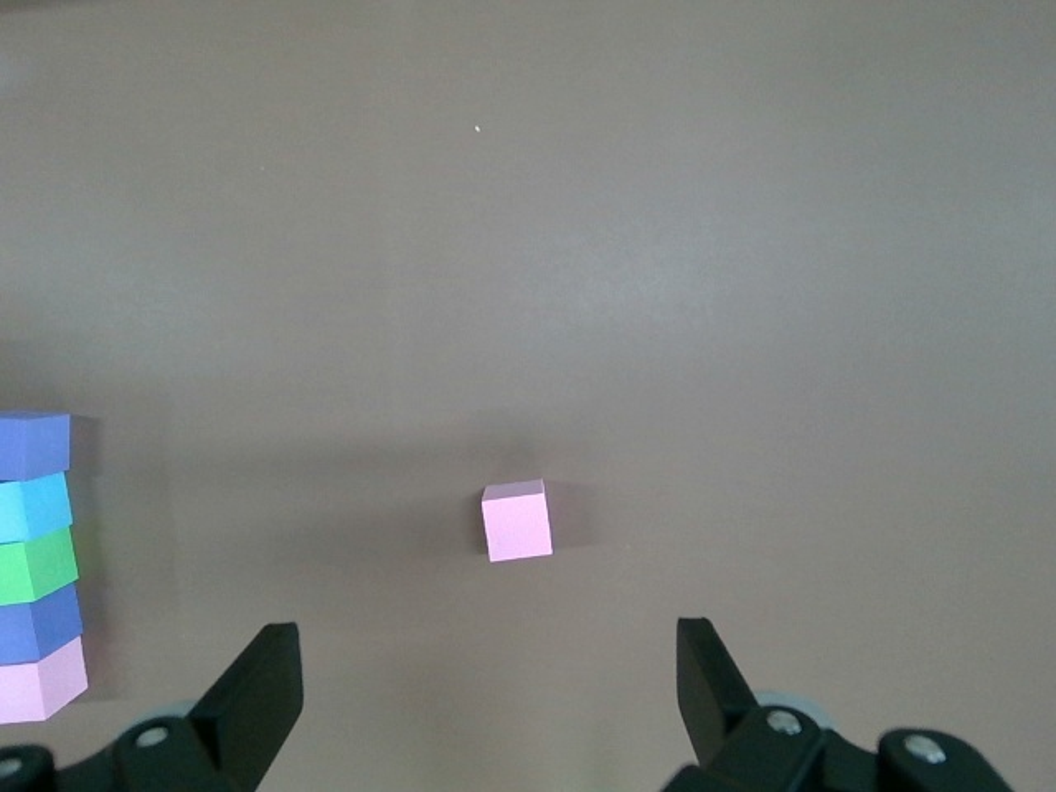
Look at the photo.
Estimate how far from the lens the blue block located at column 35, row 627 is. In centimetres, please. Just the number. 62.7
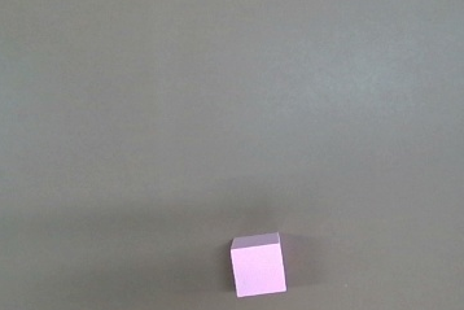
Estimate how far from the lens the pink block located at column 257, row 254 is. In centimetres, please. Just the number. 60.4
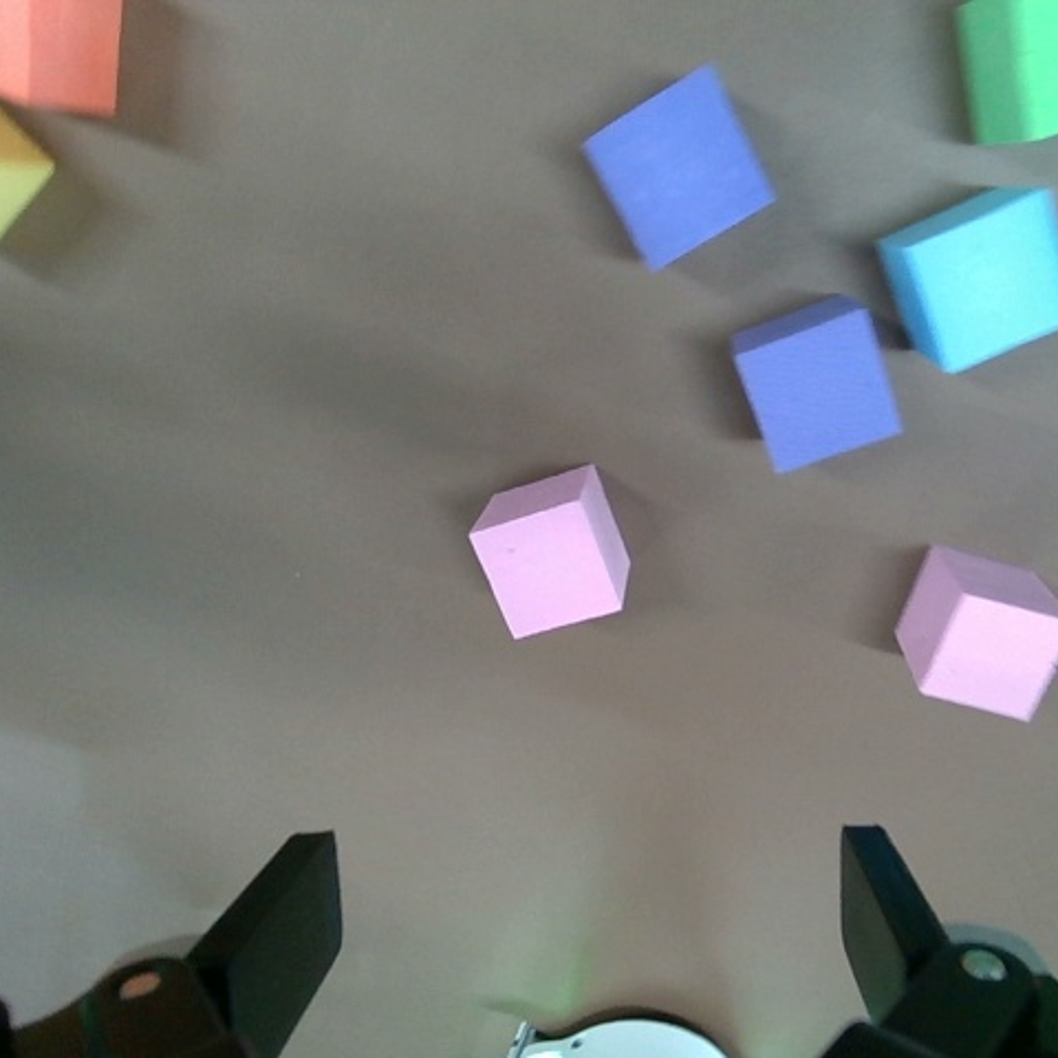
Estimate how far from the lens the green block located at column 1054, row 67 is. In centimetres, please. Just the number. 33.2
